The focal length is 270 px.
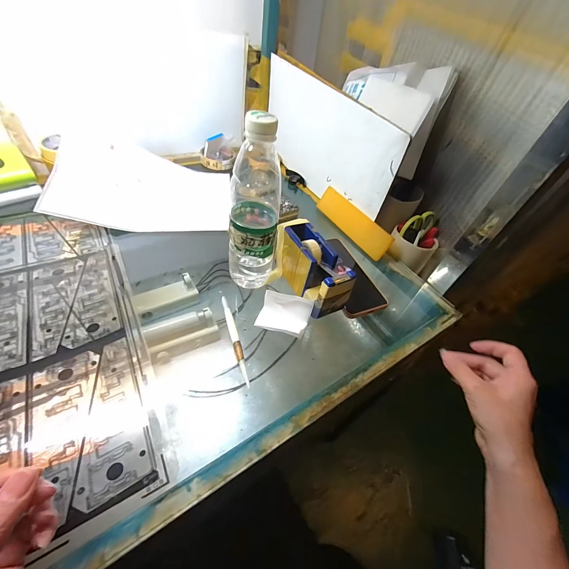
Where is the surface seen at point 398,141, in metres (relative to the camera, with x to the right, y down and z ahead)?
(0.172, -0.217, 0.415)

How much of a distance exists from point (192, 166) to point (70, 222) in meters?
0.294

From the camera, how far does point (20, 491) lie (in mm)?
177

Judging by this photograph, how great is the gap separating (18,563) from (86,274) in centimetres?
30.5

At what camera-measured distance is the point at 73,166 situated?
1.518ft

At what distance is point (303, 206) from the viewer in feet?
2.175

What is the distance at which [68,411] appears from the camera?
277 mm

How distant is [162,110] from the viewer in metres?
0.680

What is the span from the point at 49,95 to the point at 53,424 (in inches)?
22.62

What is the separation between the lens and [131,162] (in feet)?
1.746

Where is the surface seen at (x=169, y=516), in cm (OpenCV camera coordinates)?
(-9.9, 20.1, 23.8)

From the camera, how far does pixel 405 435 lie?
102.1cm

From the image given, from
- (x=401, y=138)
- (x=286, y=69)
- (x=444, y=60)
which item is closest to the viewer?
(x=401, y=138)

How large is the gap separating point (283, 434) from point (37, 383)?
0.265 meters

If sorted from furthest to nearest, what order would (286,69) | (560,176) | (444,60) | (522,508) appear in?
(286,69) → (444,60) → (560,176) → (522,508)

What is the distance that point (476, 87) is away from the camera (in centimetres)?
42.4

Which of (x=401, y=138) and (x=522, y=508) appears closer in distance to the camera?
(x=522, y=508)

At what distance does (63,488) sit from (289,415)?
0.690 feet

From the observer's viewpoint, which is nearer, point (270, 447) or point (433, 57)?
point (270, 447)

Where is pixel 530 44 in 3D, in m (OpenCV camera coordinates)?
(0.318, -0.310, 0.355)

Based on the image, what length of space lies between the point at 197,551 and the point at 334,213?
0.596 meters

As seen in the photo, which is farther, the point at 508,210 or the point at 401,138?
the point at 401,138

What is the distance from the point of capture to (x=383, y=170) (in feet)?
1.482
